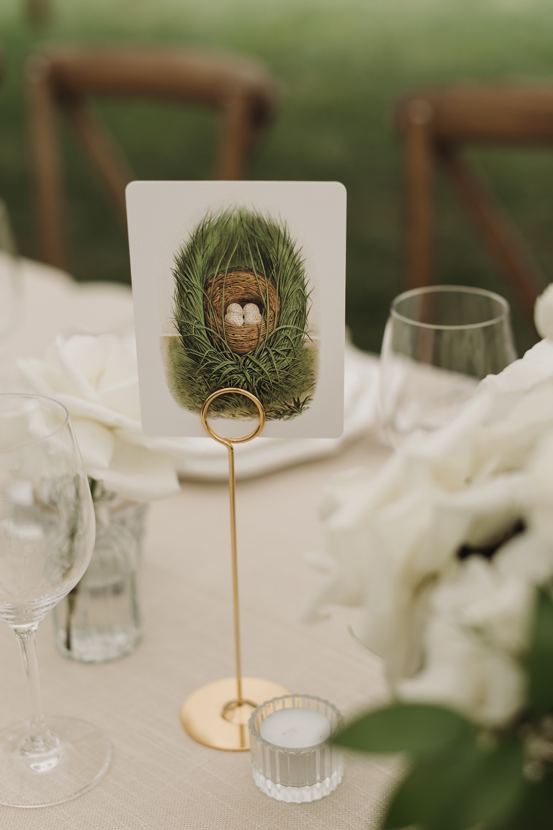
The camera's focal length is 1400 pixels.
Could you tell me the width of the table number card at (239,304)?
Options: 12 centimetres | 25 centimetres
12 centimetres
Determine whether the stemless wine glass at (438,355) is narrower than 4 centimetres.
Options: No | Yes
No
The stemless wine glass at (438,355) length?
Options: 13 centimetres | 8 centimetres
13 centimetres
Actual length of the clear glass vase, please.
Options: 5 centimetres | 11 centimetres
11 centimetres
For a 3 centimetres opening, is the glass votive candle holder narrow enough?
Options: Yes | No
No
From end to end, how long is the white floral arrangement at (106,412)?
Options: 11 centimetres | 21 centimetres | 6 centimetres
11 centimetres
